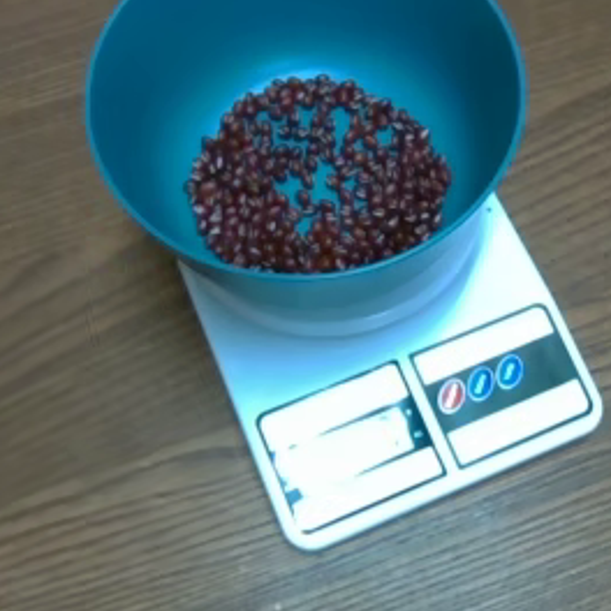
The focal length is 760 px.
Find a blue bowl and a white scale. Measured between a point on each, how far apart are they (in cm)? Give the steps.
Blue bowl: pixel (209, 35), depth: about 33.0 cm
White scale: pixel (406, 396), depth: about 33.1 cm
Gap across the image: about 18.1 cm
Depth gap = 33.1 - 33.0 = 0.1 cm
Total distance = sqrt(gap across the image^2 + depth gap^2) = sqrt(18.1^2 + 0.1^2) = 18.1 cm
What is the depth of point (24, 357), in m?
0.35
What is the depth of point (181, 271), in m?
0.37
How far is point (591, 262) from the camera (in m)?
0.38
